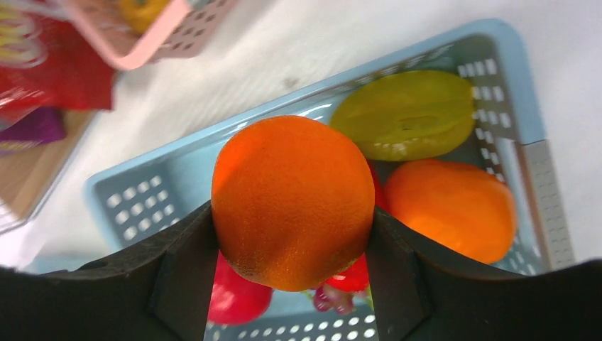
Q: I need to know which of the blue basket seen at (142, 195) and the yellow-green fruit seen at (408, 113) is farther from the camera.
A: The blue basket.
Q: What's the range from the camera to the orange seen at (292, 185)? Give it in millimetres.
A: 107 mm.
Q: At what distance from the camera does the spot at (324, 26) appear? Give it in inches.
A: 9.3 in.
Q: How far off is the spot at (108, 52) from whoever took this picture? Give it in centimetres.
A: 19.8 cm.
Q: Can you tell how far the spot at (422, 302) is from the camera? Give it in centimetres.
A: 7.6 cm.
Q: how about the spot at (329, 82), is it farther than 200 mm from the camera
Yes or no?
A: No.
